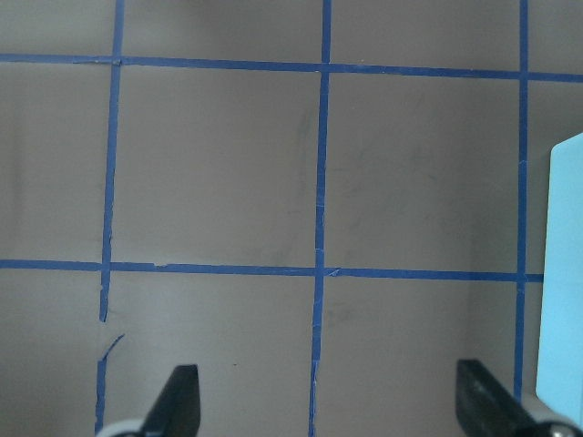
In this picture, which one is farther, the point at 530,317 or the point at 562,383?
the point at 530,317

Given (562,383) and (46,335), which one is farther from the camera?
(46,335)

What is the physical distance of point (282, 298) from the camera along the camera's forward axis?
0.488m

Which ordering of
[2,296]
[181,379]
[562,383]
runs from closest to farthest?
[181,379] → [562,383] → [2,296]

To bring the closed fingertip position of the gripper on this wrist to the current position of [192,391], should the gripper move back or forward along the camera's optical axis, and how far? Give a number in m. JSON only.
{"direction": "back", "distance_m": 0.025}

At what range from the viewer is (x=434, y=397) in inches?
19.32

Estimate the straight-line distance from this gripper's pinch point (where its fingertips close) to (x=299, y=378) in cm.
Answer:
35.1

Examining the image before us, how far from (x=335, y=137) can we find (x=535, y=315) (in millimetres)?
316

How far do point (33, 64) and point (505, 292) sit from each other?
612mm

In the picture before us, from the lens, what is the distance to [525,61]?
0.500 m

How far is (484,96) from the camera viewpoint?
0.498m

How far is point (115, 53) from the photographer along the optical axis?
48.8cm

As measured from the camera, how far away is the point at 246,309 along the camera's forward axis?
487 millimetres

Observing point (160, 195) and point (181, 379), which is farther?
point (160, 195)

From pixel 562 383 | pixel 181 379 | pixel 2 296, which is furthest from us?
pixel 2 296

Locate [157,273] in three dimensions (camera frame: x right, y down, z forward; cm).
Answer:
(-16.1, 6.7, 48.5)

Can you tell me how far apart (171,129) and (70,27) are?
168 mm

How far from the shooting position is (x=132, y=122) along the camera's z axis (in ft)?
1.597

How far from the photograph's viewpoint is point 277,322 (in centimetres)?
48.7

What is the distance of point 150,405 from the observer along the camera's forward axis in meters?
0.482

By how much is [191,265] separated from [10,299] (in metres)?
0.210

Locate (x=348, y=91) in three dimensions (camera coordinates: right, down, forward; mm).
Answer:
(60, -146, 494)

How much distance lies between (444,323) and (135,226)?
37.7 centimetres

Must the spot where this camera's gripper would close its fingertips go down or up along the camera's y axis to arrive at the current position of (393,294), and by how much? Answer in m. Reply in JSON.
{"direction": "down", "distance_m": 0.032}

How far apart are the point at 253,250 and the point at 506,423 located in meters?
0.392

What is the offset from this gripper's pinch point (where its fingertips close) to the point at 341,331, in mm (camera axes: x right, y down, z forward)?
(40, 75, 329)

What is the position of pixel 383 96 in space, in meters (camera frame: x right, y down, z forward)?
(0.101, -0.141, 0.495)
